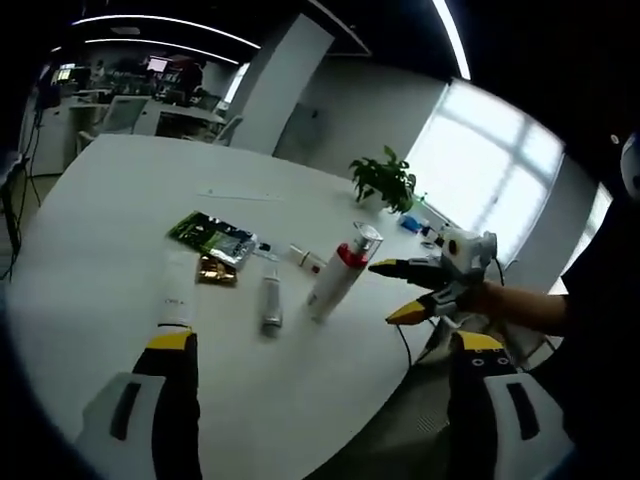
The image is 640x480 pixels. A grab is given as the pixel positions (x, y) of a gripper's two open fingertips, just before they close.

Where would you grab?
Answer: [[253, 296], [281, 302]]

